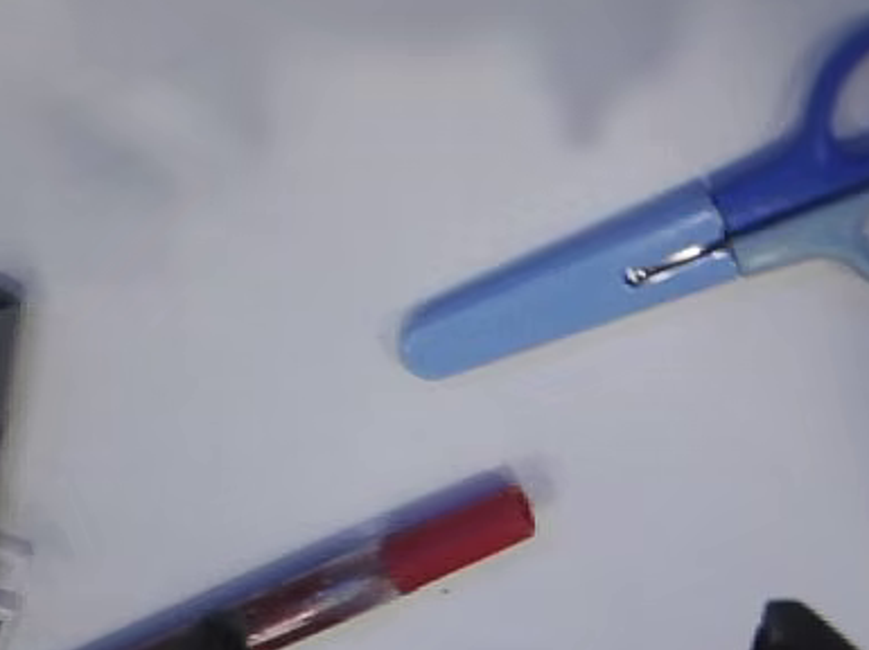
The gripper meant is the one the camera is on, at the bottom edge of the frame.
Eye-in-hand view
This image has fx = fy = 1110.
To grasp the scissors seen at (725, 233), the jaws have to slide right.
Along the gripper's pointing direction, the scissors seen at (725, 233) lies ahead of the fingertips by 10.6 cm.
